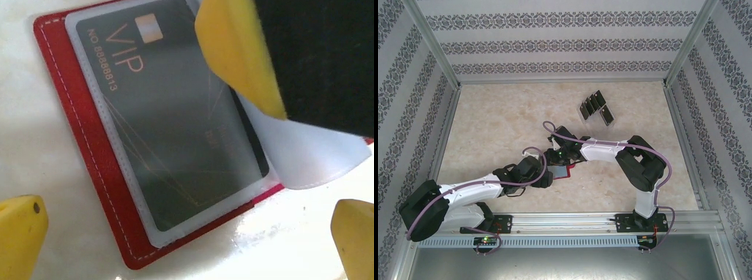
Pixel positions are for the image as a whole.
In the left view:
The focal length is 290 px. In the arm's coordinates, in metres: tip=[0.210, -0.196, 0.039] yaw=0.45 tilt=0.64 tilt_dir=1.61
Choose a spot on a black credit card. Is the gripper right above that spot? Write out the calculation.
Black credit card: pixel (170, 141)
Where the gripper would land: (175, 200)
Error right in the image ~ -0.002 m
Error up in the image ~ 0.023 m
Image right, in the arm's axes = (cos(yaw), sin(yaw)) = (cos(0.45), sin(0.45)) = (0.900, 0.435)
Image up, in the arm's axes = (-sin(yaw), cos(yaw)) = (-0.435, 0.900)
Move = error right * image right + error up * image up = -0.002 * (0.900, 0.435) + 0.023 * (-0.435, 0.900) = (-0.012, 0.020) m
New position = tip + move = (0.210, -0.196) + (-0.012, 0.020) = (0.198, -0.176) m
Length of the move = sqrt((-0.012)**2 + 0.020**2) = 0.023 m
Lined up (within 0.02 m)? 0.023 >= 0.02, so no
